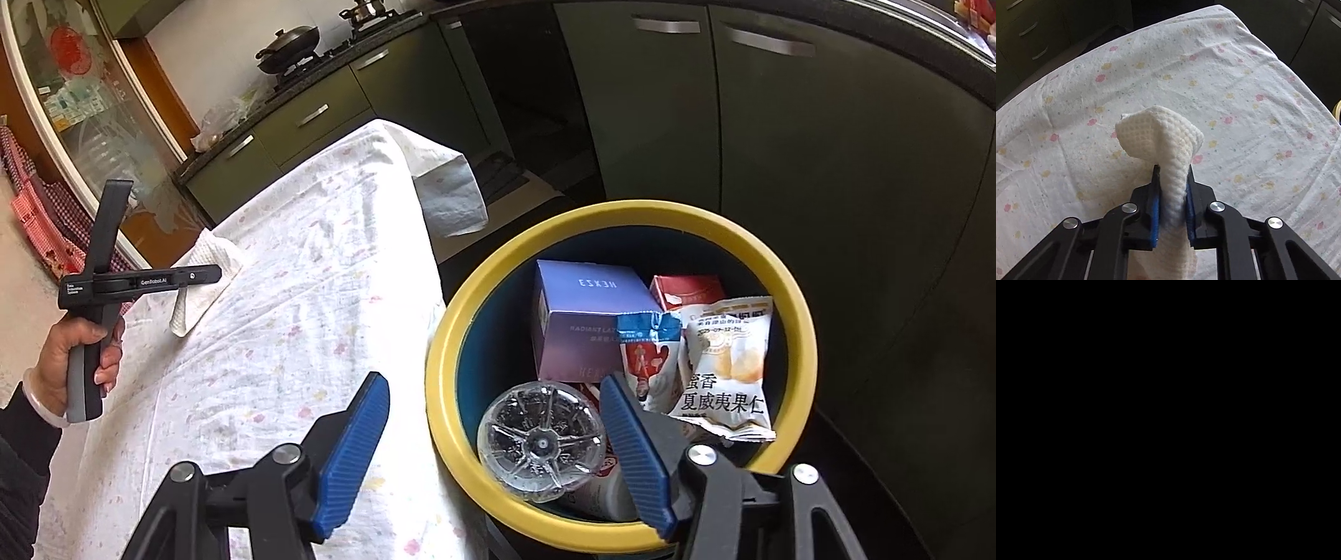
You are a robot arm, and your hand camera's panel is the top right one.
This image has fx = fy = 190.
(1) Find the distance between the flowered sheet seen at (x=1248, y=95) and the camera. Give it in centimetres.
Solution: 17.9 cm
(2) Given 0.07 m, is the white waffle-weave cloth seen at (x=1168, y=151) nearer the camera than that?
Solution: no
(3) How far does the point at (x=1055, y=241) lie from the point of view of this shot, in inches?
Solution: 2.2 in
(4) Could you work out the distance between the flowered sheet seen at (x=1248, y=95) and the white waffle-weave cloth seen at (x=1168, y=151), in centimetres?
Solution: 12.2 cm
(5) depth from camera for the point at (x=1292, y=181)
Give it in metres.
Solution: 0.141 m
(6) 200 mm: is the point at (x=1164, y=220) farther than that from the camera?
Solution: no
